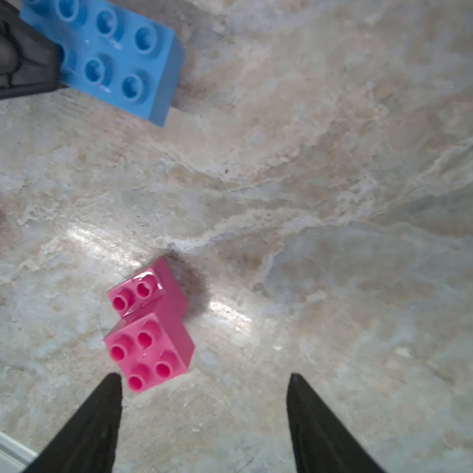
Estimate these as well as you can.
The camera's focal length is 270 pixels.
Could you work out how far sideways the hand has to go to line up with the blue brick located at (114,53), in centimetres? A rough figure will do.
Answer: Something like 4 cm to the left.
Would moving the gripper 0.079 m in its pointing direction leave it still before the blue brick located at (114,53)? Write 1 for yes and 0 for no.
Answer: 0
